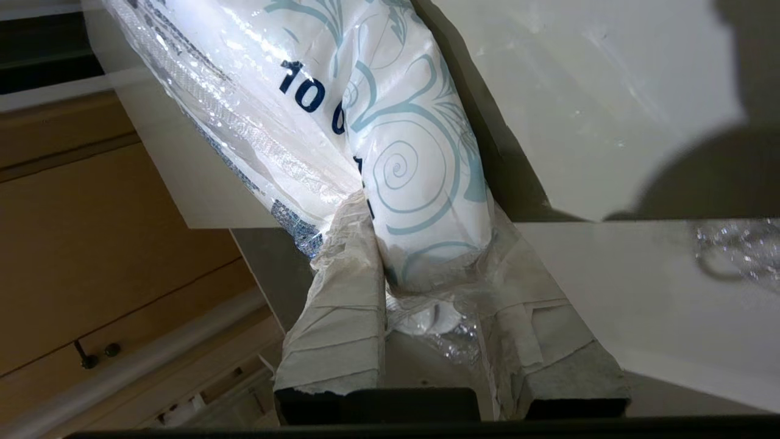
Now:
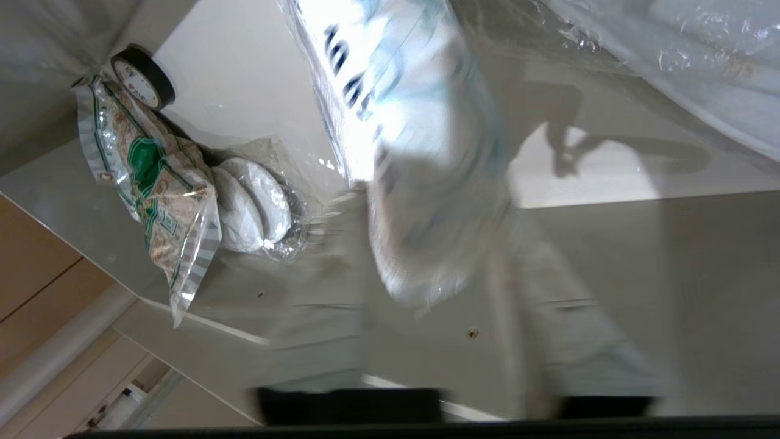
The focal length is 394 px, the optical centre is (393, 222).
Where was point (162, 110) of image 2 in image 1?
hidden
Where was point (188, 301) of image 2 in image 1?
hidden
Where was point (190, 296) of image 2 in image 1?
hidden
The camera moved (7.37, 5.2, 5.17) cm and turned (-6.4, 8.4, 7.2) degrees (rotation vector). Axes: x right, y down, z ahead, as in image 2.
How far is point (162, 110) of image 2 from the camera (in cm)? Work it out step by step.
In image 1: hidden, so can't triangulate
Depth by eye ≈ 43.7 cm
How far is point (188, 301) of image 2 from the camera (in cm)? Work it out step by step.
In image 1: hidden, so can't triangulate
Depth by eye ≈ 48.9 cm
